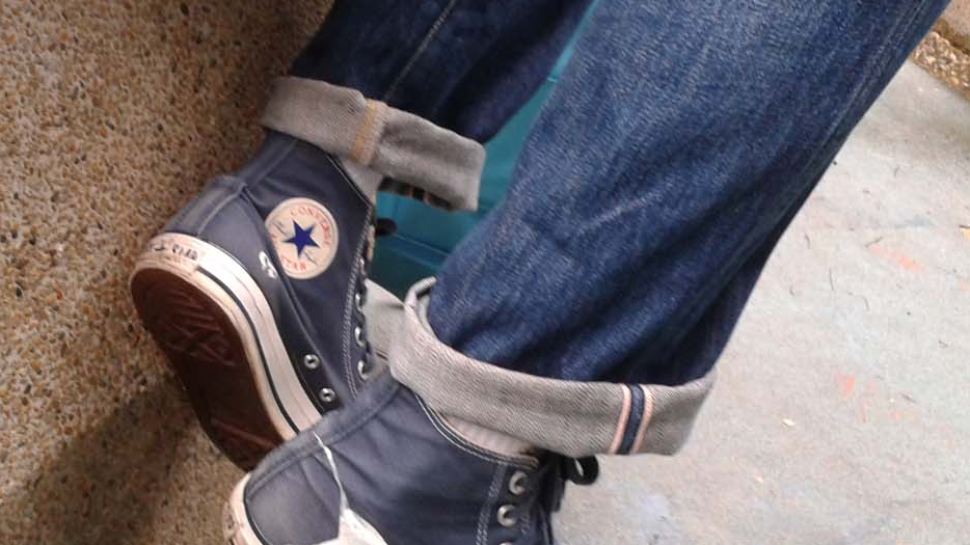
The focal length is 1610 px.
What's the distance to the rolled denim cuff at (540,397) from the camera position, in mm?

roughly 797 mm

